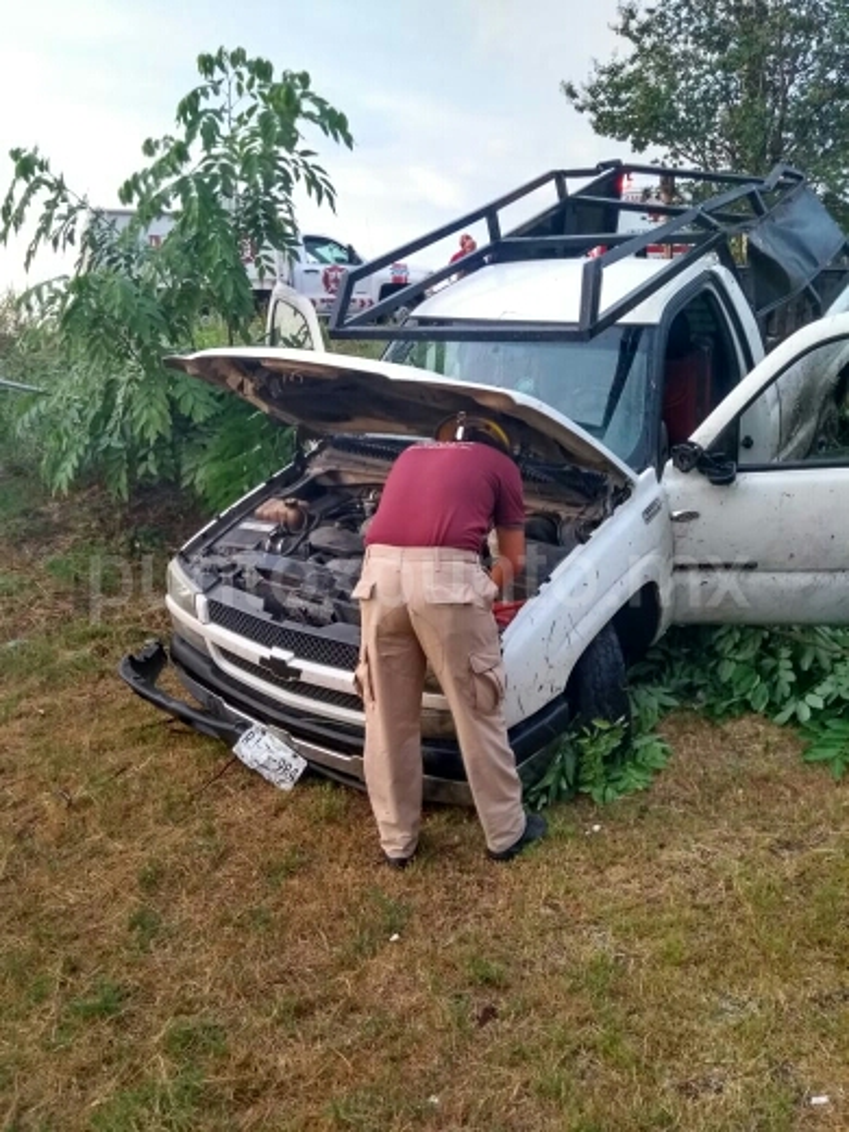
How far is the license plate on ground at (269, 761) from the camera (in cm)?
389.6
